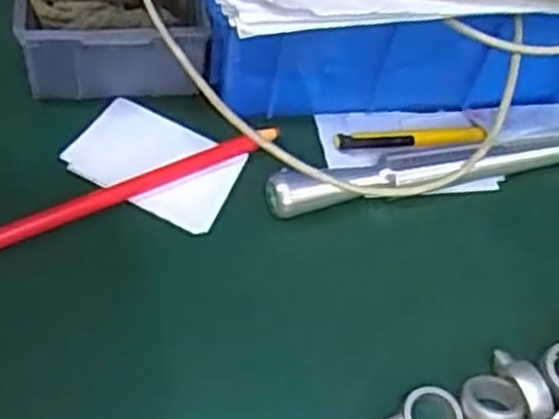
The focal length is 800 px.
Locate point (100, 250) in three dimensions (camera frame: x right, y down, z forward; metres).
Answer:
(-0.085, 0.019, 0.378)

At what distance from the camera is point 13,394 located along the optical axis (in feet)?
1.099

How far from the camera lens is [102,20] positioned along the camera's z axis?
37.8 centimetres

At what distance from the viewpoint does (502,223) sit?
1.358 ft

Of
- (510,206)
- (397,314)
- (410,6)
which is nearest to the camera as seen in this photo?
(410,6)

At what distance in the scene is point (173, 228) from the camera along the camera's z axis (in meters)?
0.389

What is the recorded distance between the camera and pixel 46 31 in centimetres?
37.5

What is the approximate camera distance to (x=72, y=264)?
1.218 ft

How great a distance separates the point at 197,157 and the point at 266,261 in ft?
0.213

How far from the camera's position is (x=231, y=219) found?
39.7cm

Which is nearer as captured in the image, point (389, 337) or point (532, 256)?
point (389, 337)

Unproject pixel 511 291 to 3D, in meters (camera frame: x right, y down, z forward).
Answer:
(0.112, 0.039, 0.392)

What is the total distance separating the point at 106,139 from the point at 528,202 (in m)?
0.224

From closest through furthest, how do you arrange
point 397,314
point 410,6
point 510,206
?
point 410,6
point 397,314
point 510,206

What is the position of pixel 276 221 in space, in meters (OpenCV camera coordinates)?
(-0.001, 0.006, 0.399)

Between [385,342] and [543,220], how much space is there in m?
0.116

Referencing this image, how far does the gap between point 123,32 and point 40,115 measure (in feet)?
0.239

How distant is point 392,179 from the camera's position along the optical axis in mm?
404

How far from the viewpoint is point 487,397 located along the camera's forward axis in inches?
13.84

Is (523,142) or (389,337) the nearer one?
(389,337)

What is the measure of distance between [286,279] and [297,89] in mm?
102

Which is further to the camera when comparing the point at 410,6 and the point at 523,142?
the point at 523,142

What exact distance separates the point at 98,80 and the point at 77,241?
0.090m
